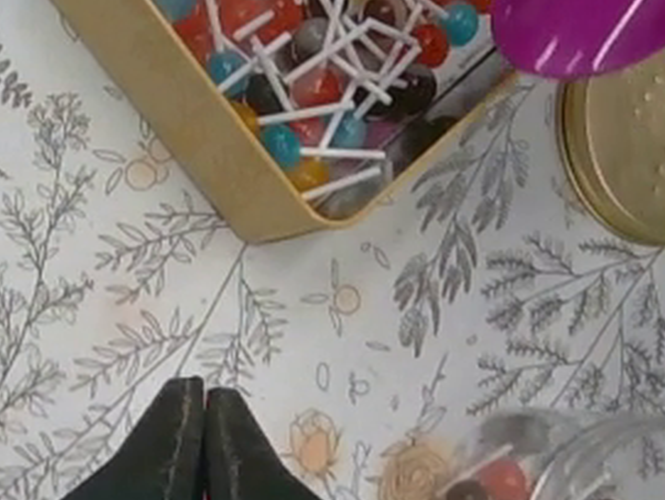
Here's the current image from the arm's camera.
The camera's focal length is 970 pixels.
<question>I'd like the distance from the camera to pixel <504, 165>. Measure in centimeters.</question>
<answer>Approximately 34 cm.</answer>
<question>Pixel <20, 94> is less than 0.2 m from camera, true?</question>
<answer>no</answer>
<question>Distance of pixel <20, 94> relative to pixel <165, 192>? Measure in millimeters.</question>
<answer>Straight line: 51 mm.</answer>
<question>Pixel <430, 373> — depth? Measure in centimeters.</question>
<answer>About 32 cm.</answer>
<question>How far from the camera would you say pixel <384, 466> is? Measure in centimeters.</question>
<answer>Its depth is about 31 cm.</answer>
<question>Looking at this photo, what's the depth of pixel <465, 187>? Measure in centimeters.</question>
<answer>It's roughly 34 cm from the lens.</answer>
